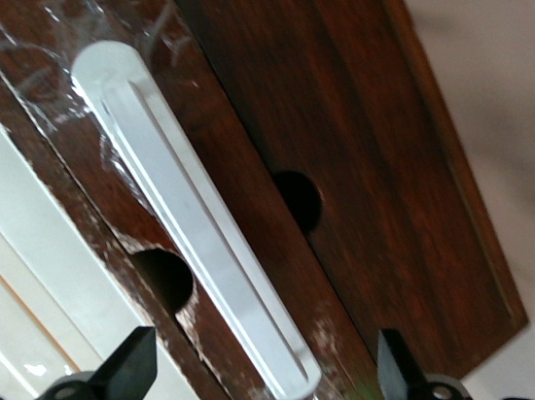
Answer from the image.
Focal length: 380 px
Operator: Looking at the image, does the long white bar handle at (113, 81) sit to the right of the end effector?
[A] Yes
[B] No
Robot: [B]
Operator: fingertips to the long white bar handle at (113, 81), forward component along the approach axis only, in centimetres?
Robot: 1.7 centimetres
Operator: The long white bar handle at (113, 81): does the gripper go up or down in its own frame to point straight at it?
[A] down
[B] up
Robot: [B]
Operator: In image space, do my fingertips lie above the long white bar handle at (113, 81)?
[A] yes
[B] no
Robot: [B]
